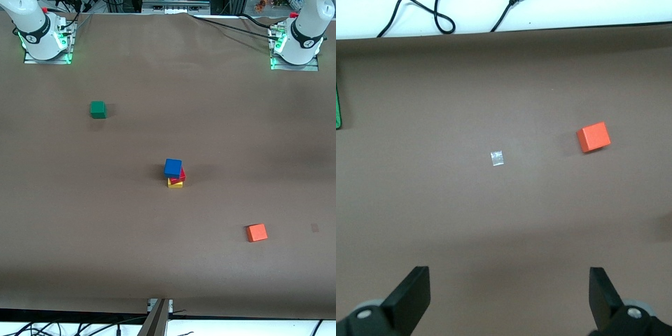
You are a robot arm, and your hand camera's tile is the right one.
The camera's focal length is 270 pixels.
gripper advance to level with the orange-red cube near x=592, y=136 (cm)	40.7
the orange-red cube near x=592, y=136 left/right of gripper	right
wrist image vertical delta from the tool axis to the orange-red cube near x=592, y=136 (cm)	9.9 up
